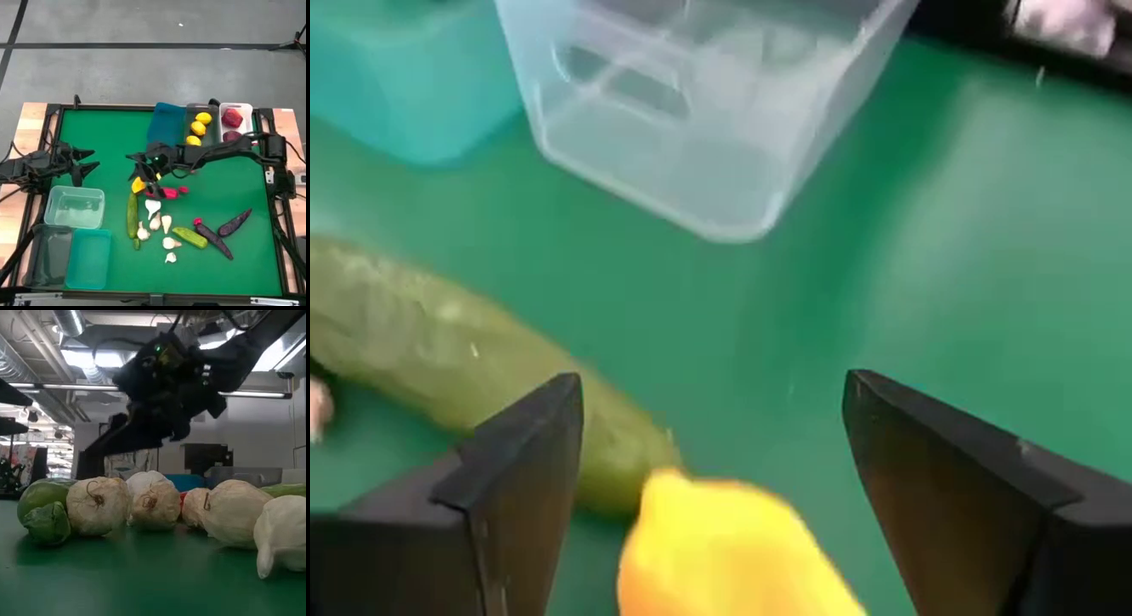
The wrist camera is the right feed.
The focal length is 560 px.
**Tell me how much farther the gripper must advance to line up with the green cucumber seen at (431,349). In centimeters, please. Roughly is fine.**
Around 6 cm

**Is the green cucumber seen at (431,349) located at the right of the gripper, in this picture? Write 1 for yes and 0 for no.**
0

